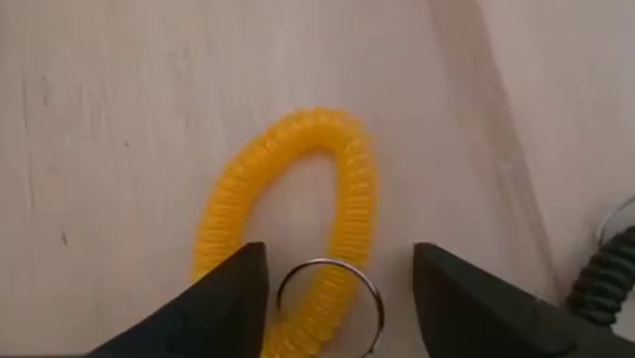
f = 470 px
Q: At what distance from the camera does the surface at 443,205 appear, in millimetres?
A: 115 mm
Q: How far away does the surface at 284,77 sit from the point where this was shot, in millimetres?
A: 118 mm
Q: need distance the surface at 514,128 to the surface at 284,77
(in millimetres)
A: 59 mm
